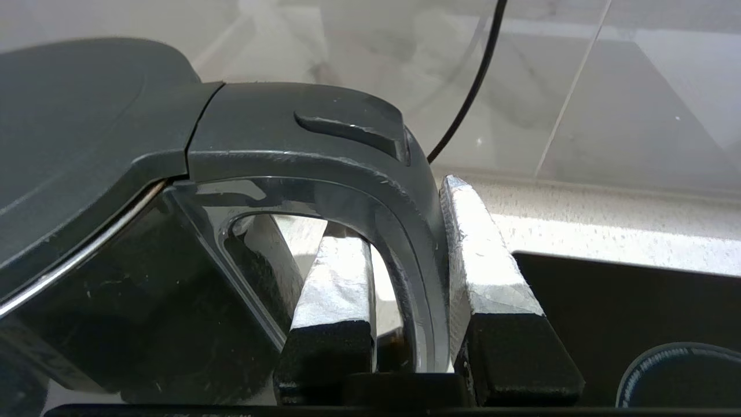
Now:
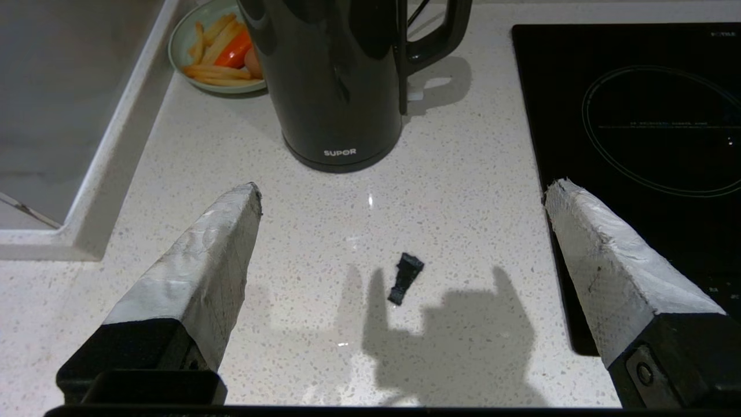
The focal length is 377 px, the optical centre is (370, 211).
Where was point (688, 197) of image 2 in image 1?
out of view
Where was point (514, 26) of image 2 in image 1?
[515, 252]
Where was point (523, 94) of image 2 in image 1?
hidden
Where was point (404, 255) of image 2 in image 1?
out of view
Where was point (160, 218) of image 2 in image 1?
out of view
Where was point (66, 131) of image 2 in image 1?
out of view
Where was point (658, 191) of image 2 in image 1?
out of view
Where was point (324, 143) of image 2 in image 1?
out of view
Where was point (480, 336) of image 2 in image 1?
out of view
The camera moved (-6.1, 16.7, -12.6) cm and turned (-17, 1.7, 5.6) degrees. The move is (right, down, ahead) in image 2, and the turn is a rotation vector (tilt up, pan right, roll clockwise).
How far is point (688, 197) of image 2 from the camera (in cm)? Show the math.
In image 1: out of view, so can't triangulate
Estimated depth ≈ 38.9 cm
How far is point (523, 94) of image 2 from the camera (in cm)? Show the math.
In image 1: hidden, so can't triangulate
Estimated depth ≈ 46.5 cm
